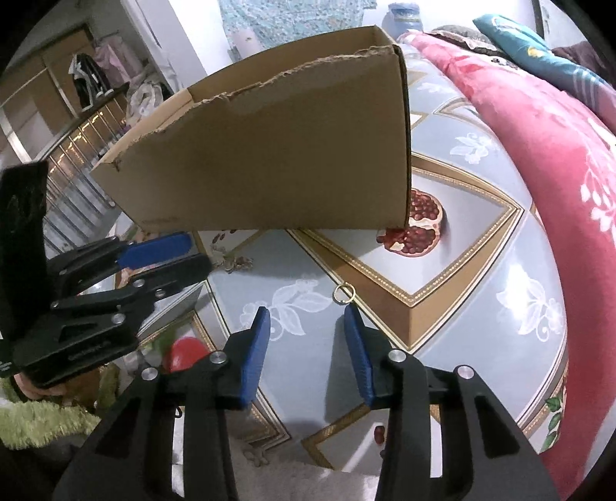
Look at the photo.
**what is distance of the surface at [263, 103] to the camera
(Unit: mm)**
89 mm

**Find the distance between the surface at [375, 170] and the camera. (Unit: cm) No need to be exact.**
11 cm

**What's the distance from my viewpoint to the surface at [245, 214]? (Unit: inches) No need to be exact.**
7 in

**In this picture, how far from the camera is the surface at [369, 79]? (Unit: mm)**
70 mm

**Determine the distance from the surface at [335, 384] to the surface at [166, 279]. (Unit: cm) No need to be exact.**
10 cm

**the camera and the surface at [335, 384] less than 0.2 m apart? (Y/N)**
Y

